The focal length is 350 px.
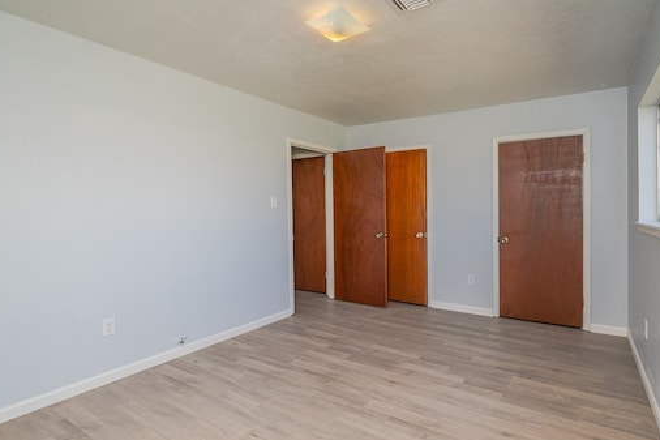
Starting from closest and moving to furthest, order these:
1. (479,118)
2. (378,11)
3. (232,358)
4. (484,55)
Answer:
(378,11) → (484,55) → (232,358) → (479,118)

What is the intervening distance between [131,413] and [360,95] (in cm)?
311

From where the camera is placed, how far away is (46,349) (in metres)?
2.38

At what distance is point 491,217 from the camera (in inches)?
147

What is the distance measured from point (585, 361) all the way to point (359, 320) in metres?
2.09

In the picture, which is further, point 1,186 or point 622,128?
point 622,128

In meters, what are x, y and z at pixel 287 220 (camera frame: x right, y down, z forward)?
(-0.45, 0.00, 4.01)

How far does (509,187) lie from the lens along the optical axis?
360 centimetres

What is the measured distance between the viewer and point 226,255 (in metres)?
3.42

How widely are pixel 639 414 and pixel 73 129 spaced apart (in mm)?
3892

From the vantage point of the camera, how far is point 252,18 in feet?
7.08

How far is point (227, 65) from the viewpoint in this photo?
2.89 metres

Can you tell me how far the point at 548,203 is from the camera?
3386mm

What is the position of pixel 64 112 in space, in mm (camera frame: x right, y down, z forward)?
(-1688, -687, 2458)

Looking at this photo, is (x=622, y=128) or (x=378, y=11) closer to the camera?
(x=378, y=11)

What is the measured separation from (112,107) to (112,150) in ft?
1.01

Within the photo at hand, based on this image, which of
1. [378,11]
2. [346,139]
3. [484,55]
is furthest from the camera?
[346,139]

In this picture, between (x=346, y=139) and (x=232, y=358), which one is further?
(x=346, y=139)

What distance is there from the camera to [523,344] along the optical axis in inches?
115

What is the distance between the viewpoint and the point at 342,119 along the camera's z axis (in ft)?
14.8

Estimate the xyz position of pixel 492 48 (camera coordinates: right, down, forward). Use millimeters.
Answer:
(1150, -1201, 2383)

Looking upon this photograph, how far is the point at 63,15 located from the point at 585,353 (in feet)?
14.2

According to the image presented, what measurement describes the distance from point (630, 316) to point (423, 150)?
104 inches
